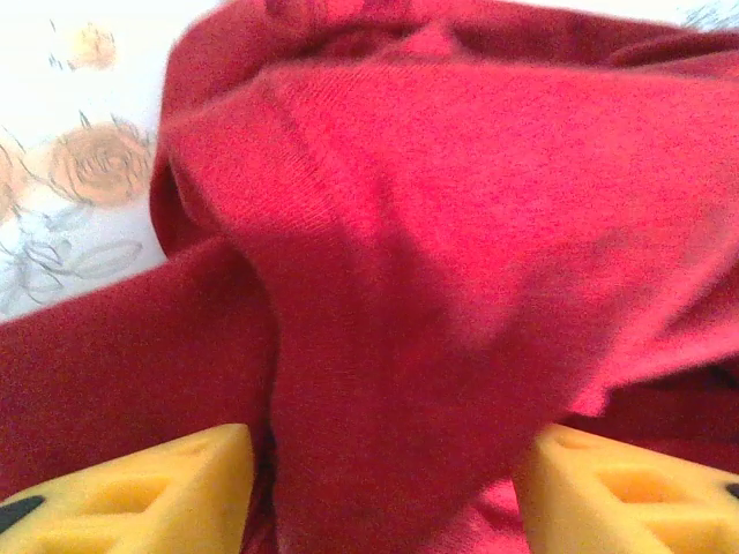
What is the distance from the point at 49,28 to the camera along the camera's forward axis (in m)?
0.140

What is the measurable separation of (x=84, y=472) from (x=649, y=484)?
0.090 meters

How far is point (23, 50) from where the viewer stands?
0.137 metres

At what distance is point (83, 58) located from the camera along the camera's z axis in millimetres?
143

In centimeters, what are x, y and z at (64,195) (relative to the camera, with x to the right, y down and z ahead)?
(-9.6, -2.5, 13.8)

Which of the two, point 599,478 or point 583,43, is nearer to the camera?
point 599,478

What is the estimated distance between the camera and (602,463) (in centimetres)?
7.1

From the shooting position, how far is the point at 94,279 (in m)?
0.139

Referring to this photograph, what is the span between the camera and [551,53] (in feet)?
0.666

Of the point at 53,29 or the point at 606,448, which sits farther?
the point at 53,29

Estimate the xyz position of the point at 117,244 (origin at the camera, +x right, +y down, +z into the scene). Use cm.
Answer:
(-8.2, -1.1, 14.2)

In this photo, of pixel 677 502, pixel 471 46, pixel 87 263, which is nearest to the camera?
pixel 677 502

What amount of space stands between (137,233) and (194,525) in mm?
106

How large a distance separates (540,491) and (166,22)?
17.8cm

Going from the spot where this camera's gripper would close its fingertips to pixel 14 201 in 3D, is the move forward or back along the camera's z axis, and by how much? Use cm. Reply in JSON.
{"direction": "forward", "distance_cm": 3.9}

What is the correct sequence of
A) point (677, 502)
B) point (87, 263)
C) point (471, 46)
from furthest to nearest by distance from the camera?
point (471, 46)
point (87, 263)
point (677, 502)

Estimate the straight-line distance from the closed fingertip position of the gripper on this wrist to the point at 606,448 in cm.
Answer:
4.2

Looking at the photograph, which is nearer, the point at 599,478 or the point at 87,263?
the point at 599,478

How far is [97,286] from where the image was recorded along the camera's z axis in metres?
0.139

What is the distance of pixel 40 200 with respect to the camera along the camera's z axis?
0.445ft

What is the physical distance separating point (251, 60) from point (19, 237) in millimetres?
88

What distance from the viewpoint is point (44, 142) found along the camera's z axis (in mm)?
137

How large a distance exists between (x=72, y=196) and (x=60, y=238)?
13mm

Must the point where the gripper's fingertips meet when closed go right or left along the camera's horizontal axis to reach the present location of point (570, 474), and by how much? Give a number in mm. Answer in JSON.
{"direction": "right", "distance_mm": 28}

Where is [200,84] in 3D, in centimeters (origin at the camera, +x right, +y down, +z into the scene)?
(-5.4, -6.0, 13.8)

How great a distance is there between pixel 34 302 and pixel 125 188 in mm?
44

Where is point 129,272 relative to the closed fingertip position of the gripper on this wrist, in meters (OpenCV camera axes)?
(-0.080, -0.036, 0.049)
